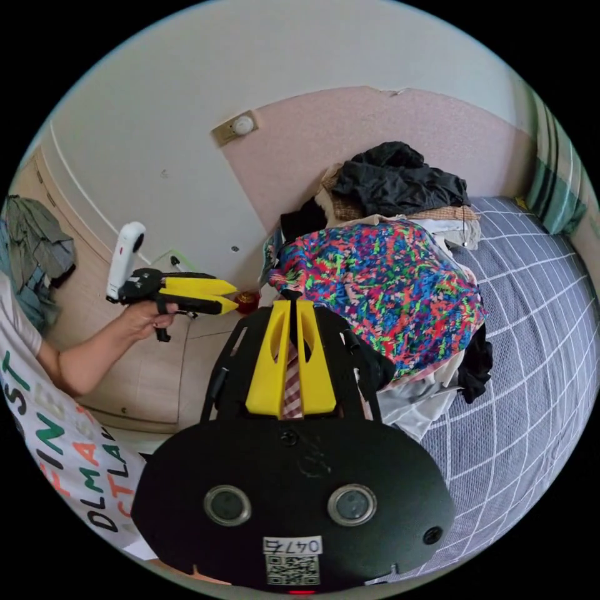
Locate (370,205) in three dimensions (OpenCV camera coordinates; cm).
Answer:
(19.4, -27.6, 43.2)

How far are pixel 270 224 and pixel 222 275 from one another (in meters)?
0.493

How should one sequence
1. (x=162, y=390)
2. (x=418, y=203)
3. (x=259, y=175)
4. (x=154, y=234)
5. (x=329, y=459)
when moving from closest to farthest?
(x=329, y=459) < (x=418, y=203) < (x=259, y=175) < (x=154, y=234) < (x=162, y=390)

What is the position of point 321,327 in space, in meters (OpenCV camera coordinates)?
(0.011, 0.013, 0.095)

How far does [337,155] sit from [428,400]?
0.800m

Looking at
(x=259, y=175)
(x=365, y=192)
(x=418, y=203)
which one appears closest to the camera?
(x=418, y=203)

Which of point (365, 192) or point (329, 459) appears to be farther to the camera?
point (365, 192)

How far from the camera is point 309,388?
0.065 metres

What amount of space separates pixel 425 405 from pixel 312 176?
0.806 meters

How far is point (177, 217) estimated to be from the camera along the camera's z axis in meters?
0.653

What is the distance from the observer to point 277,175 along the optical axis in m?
0.574

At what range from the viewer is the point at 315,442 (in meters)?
0.043

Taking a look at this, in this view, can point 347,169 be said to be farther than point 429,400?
Yes

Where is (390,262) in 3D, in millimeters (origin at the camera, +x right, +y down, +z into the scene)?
(169, -77, 305)

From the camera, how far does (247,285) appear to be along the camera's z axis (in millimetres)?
1134

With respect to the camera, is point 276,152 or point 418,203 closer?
point 418,203

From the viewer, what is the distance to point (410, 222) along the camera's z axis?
357 mm

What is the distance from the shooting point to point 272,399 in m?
0.061

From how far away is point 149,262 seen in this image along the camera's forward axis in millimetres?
846

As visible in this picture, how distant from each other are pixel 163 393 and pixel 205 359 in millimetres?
520

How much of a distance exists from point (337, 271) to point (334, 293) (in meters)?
0.041

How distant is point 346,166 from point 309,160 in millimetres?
142

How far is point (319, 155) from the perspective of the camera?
0.510 meters
